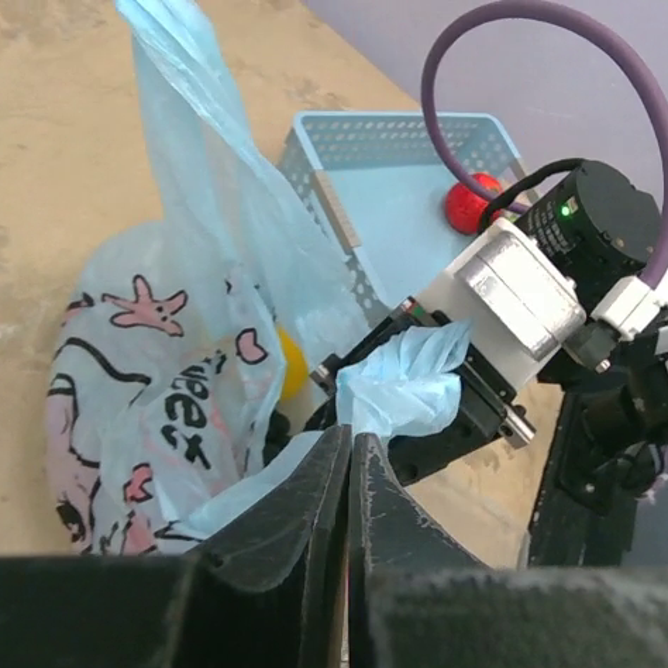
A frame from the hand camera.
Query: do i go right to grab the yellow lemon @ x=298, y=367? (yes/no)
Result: No.
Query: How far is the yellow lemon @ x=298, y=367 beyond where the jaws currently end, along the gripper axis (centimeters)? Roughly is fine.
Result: 14
